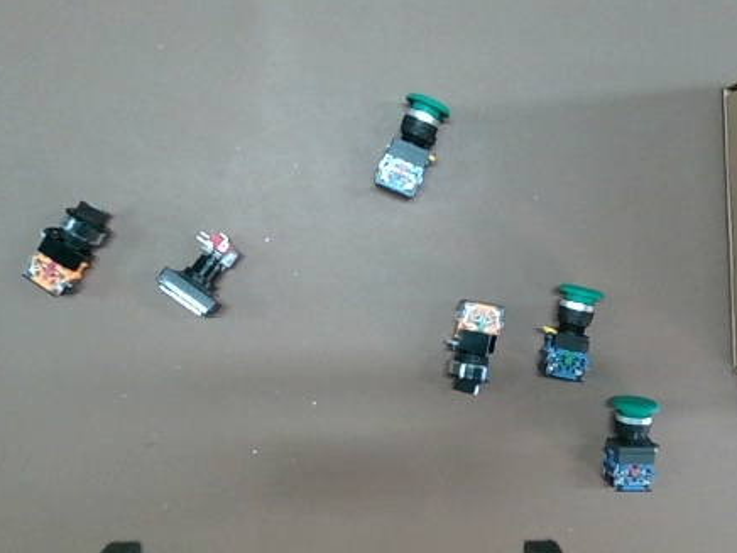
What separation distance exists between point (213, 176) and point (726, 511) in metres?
0.543

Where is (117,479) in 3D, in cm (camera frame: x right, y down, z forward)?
(-21.9, 17.7, 55.8)

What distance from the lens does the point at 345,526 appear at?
0.564 metres

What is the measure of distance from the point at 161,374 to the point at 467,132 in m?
0.332

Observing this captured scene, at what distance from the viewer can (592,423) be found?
1.866 ft

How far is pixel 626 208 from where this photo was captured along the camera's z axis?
566mm

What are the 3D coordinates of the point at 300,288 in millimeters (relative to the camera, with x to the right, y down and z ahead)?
(-58, 11, 559)

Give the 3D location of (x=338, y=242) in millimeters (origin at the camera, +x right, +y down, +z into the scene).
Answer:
(-25, -28, 559)

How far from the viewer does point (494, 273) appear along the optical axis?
564 millimetres

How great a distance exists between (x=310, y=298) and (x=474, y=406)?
171mm

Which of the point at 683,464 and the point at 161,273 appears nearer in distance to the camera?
the point at 161,273

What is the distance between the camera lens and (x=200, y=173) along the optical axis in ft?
1.821

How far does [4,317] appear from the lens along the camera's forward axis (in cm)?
55.2

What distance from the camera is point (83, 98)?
1.808ft

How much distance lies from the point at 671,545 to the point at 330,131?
478mm

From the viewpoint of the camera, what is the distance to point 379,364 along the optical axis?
0.562 metres

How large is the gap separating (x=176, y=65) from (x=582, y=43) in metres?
0.339

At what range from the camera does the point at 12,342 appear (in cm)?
55.3

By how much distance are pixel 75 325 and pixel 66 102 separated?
0.607 feet
